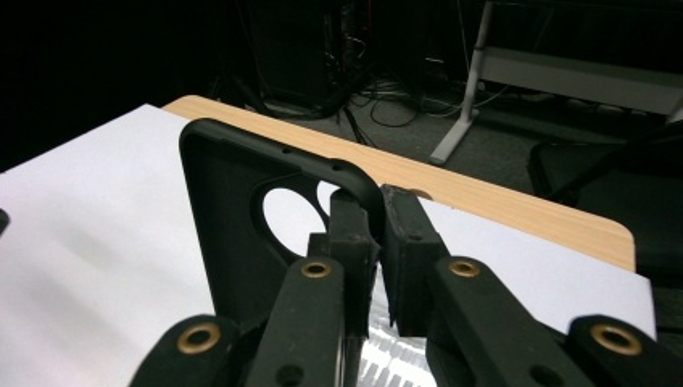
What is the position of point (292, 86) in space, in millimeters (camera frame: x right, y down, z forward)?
(-245, -538, 1770)

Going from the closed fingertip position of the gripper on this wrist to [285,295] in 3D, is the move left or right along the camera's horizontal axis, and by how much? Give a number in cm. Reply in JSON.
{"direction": "left", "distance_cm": 1.9}

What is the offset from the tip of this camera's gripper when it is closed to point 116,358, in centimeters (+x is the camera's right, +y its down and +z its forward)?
(-20.7, 14.0, 19.5)

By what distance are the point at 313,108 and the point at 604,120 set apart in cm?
146.9

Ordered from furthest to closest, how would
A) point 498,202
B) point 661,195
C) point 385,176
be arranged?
point 661,195
point 385,176
point 498,202

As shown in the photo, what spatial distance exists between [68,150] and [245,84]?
1.229 meters

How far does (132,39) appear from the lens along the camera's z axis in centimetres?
134.1

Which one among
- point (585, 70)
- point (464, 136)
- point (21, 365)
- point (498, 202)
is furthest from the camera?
point (464, 136)

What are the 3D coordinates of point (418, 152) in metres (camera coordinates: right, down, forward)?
(0.354, -0.185, 1.608)

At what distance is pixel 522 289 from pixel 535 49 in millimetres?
1506

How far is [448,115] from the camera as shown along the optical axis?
1.840 metres

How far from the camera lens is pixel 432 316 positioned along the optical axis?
77mm

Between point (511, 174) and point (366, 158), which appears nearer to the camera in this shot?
point (366, 158)

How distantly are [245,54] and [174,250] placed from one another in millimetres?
1456

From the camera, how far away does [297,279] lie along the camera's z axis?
68mm

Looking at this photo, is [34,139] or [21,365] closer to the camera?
[21,365]

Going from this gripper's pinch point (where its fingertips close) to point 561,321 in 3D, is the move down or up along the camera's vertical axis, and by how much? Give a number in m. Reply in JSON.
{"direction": "down", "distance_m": 0.110}

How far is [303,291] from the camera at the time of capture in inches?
2.54

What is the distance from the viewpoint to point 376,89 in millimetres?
2091

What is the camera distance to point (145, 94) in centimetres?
145.8

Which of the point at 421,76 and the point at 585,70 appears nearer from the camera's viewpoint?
the point at 585,70

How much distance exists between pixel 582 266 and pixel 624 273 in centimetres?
3.8

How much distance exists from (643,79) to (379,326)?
1.553 m

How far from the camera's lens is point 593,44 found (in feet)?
4.548

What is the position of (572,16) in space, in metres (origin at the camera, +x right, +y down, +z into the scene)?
(0.916, -0.695, 1.373)

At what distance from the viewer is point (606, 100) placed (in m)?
1.390

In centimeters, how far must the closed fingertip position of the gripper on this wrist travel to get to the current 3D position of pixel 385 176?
40.6
